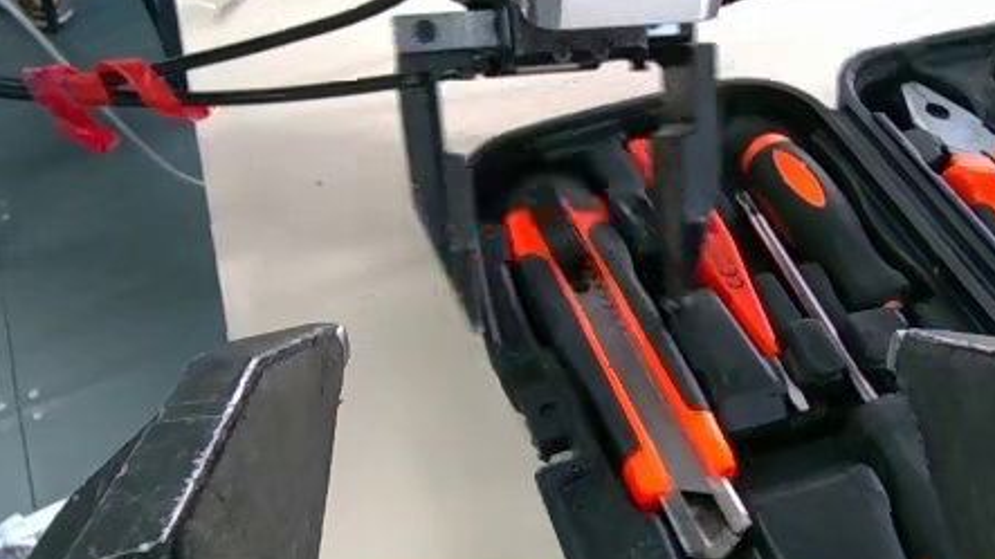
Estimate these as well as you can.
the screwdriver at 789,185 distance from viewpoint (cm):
29
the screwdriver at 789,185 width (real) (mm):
22
